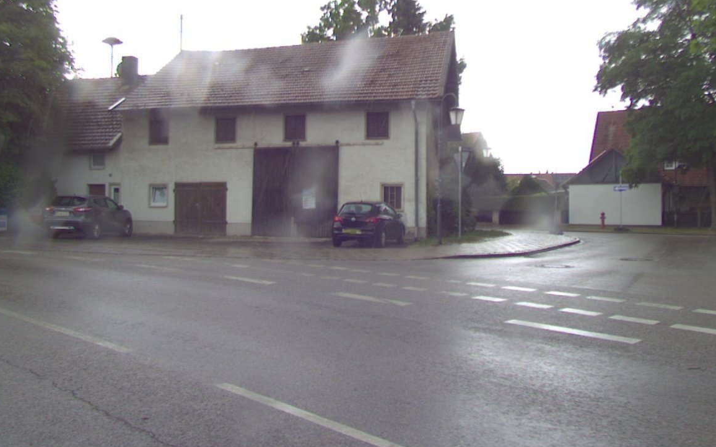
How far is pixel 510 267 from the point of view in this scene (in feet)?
45.6

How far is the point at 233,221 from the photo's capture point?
998 inches

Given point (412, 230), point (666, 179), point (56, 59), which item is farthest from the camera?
point (666, 179)

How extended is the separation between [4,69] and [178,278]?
15488 mm

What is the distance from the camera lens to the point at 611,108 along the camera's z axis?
51.1 metres

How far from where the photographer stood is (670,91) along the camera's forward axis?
3154 centimetres

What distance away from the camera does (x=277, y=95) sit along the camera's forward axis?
24.8m

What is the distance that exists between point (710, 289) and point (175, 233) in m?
20.6

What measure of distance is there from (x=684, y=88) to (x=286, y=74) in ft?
64.9

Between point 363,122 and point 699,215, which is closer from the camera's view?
point 363,122

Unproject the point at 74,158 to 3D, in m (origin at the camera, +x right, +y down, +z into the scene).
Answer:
(-12.71, -2.81, 27.04)

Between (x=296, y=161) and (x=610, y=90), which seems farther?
(x=610, y=90)

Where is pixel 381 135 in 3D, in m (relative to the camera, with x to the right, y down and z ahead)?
(0.92, -3.32, 23.96)

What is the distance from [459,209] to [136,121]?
14265 millimetres

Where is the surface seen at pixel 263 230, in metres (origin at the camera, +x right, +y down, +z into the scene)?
(-3.85, 0.26, 24.98)

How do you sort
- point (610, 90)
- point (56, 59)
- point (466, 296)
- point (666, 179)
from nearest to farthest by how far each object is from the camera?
1. point (466, 296)
2. point (56, 59)
3. point (610, 90)
4. point (666, 179)

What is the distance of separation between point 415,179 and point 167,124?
1090 cm

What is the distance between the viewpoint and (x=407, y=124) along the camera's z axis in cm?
2367

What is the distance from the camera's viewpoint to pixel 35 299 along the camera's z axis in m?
9.31

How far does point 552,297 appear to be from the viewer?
30.4ft

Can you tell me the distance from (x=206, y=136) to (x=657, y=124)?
2373 cm

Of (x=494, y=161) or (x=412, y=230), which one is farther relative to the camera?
(x=494, y=161)

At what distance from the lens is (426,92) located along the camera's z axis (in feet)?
75.7
